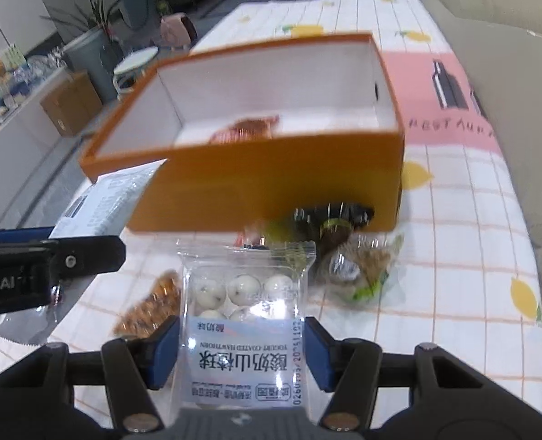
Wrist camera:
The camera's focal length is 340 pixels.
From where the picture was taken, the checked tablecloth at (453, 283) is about 26.5 cm away.
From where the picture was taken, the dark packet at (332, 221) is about 27.1 cm away.
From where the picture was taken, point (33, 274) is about 8.8 cm away.
